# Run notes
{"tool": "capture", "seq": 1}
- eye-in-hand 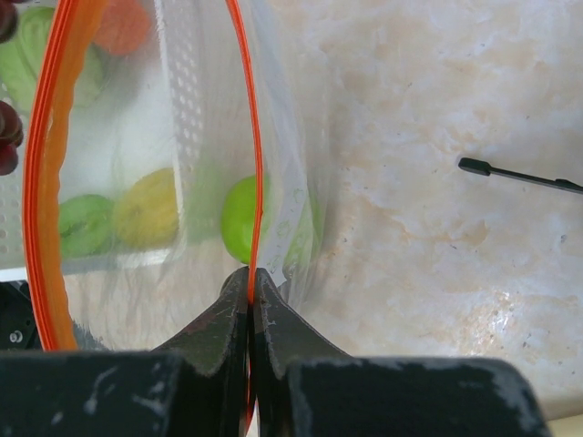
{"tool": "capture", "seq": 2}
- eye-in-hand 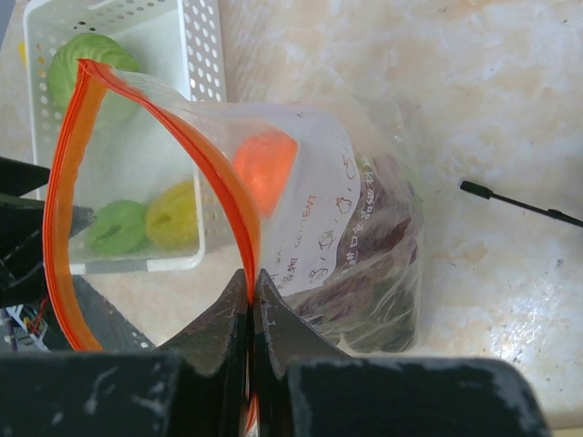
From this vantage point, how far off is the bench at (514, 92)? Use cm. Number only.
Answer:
32
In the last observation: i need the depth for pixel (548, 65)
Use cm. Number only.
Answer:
31
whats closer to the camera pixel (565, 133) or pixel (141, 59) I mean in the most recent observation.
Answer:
pixel (565, 133)
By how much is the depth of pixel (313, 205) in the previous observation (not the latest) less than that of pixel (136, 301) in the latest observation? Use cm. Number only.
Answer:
11
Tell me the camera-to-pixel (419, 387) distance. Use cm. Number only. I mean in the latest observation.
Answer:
3
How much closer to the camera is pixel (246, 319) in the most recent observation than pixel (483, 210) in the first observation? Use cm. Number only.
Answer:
22
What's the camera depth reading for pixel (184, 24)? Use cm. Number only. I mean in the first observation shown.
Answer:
32
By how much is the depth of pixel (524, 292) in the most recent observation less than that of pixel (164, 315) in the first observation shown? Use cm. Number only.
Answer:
6
